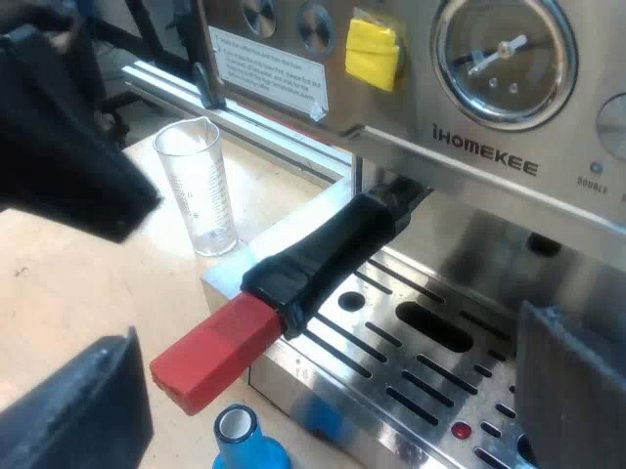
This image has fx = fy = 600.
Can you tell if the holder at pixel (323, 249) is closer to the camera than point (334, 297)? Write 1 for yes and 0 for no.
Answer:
1
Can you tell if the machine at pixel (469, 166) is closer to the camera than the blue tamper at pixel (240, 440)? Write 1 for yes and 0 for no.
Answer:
1
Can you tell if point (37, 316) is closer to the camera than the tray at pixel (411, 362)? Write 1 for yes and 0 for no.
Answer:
0
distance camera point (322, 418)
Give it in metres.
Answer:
0.372 metres.
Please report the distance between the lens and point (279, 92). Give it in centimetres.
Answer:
25.2 centimetres.
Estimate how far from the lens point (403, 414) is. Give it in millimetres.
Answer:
346 millimetres.
